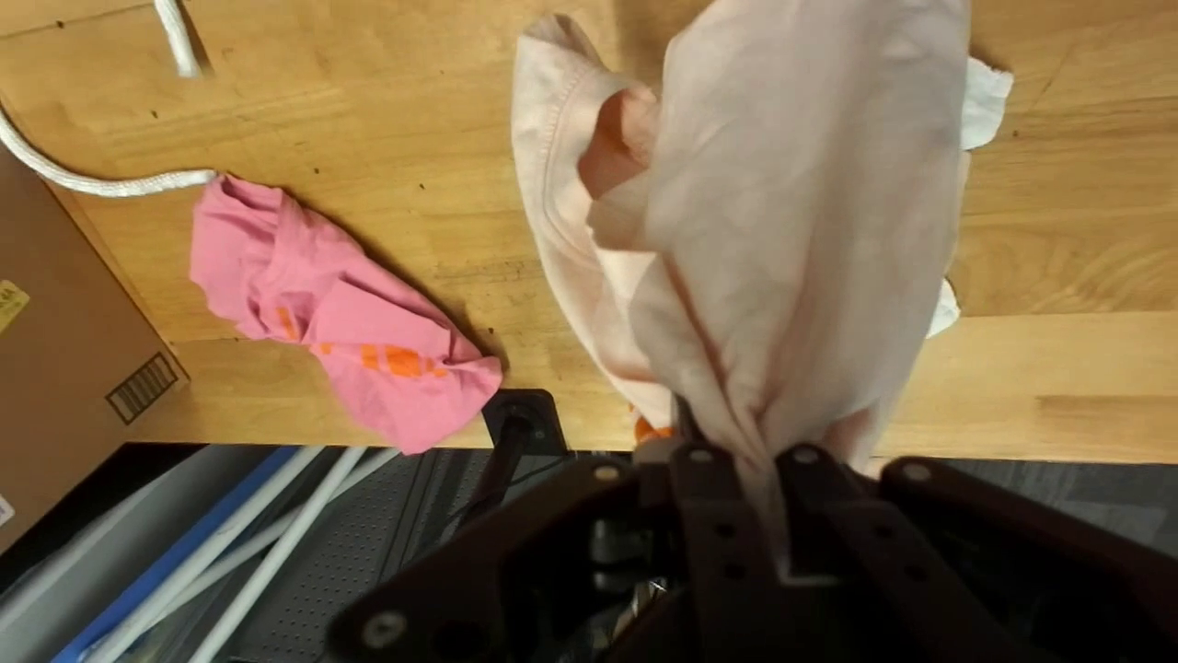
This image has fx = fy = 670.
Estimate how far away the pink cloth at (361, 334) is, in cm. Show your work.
Real size ≈ 30.9 cm
Edge pixels: (194, 207), (471, 418)
Size in pixels = √((471 - 194)² + (418 - 207)²) = 348 px
Depth = focal length · real size / size in pixels = 670 · 30.9 / 348 = 59.5 cm
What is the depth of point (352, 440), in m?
0.76
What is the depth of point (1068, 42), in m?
0.40
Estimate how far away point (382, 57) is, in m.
0.49
